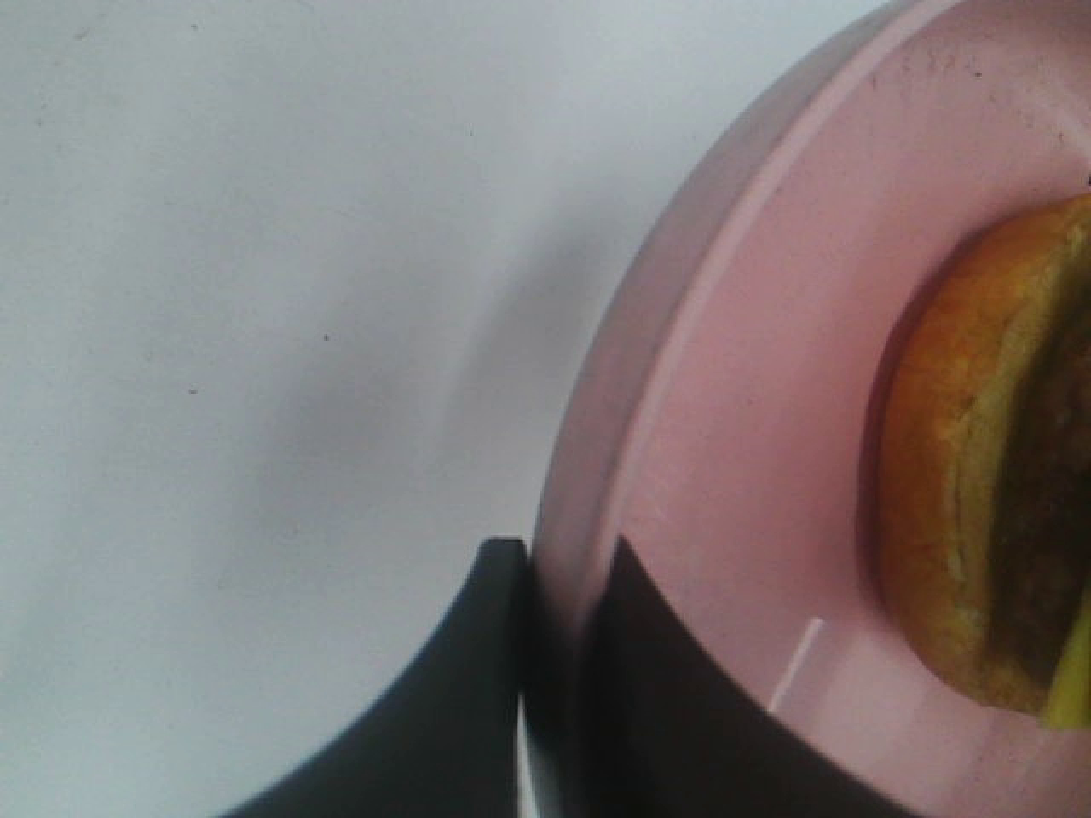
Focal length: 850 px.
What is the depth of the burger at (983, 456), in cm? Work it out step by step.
True span ~ 8.4 cm
Opposite edges: (983, 236), (983, 702)
Span in pixels = 702 - 236 = 466 px
Distance from the camera = focal length * true span / span in pixels = 850 * 8.4 / 466 = 15.3 cm
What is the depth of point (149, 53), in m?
0.21
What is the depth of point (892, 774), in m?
0.17
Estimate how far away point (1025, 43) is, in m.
0.15
